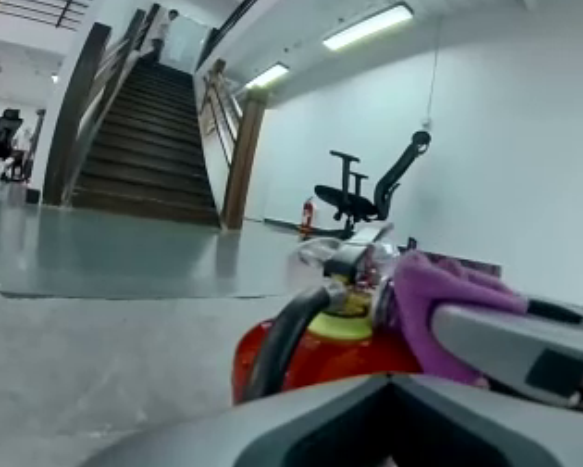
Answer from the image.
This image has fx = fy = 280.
1. Is a staircase visible? Answer in JSON.
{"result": true}
2. Which is the closer of the two, the point at (x=241, y=8) or the point at (x=508, y=2)? Answer in JSON.
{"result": "point at (x=508, y=2)"}
3. Find any extinguisher. Give the pixel, then the depth in m. Answer in JSON.
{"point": [287, 351], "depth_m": 0.12}
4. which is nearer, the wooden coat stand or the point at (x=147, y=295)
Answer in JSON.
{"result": null}
